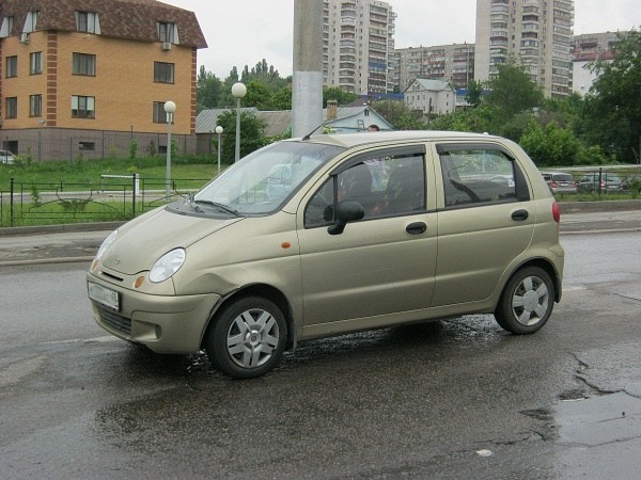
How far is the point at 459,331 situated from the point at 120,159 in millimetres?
51022

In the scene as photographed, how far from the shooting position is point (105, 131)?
2368 inches

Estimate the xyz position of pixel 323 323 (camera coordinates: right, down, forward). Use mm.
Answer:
(20, 623, 6578)

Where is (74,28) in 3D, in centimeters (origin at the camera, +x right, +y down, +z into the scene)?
(-1628, -1402, 5853)

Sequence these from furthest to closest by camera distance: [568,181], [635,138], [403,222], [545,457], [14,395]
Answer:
[635,138] → [568,181] → [403,222] → [14,395] → [545,457]

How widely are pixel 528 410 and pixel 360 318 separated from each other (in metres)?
1.54

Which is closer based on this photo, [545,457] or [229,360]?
[545,457]

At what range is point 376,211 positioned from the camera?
6836 millimetres

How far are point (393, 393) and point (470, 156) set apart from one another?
2.38m

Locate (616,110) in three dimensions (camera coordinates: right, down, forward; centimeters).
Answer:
(2323, -1017, 6938)

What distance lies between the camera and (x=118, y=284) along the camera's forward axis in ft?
20.5

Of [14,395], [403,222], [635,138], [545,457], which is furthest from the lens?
[635,138]

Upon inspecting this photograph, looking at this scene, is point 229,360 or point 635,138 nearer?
point 229,360

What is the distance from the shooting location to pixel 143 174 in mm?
50000

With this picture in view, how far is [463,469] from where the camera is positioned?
4.63 metres

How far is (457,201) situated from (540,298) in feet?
4.16

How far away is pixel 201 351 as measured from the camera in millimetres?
7102

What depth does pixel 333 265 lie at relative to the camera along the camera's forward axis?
257 inches

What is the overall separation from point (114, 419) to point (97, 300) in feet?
4.54

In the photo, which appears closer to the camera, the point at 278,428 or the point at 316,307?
the point at 278,428

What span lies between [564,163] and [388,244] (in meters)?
52.0

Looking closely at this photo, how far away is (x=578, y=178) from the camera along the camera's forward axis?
31203mm

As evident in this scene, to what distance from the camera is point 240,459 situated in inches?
186
